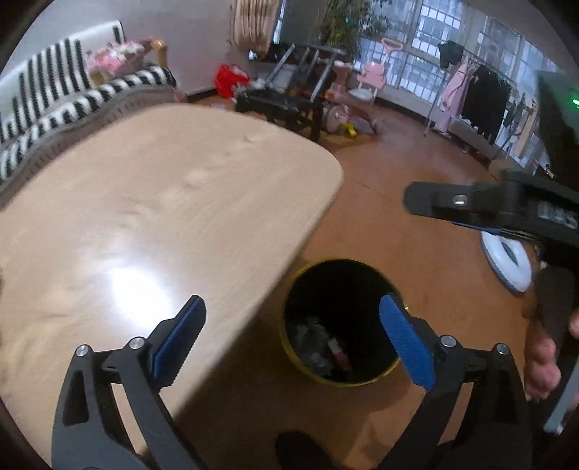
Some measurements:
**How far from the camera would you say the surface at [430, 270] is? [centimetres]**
76.6

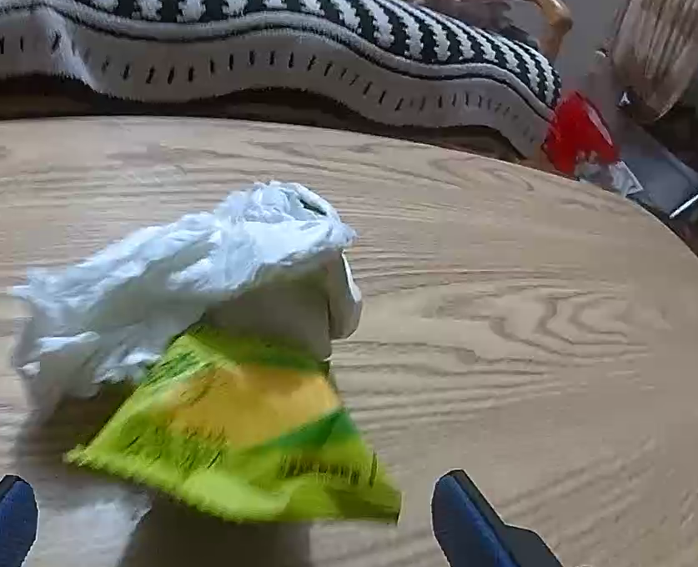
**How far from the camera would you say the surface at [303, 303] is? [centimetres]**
14.7

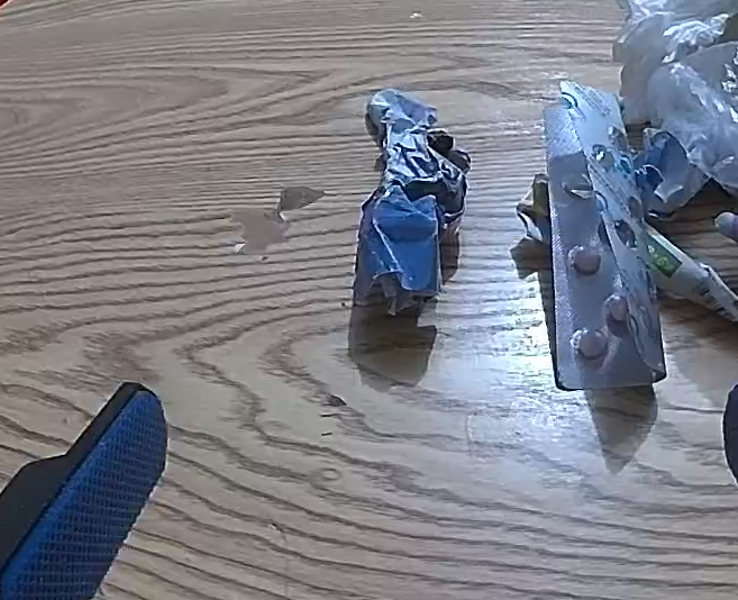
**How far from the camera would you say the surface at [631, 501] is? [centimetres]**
19.4

